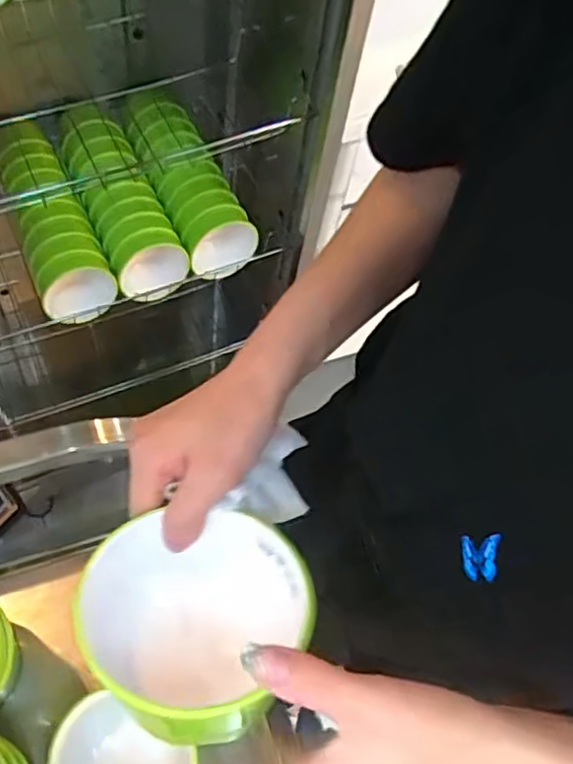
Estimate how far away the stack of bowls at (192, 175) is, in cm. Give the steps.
Opposite edges: (147, 91), (235, 273)
Actual size ≈ 31.6 cm
Apparent size = √((235 − 147)² + (273 − 91)²) = 202 px
Focal length ≈ 640 px
Distance = focal length × actual size / apparent size = 640 × 31.6 / 202 = 100.1 cm
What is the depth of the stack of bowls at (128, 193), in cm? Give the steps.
Opposite edges: (78, 104), (165, 297)
Actual size ≈ 32.9 cm
Apparent size = √((165 − 78)² + (297 − 104)²) = 212 px
Distance = focal length × actual size / apparent size = 640 × 32.9 / 212 = 99.3 cm
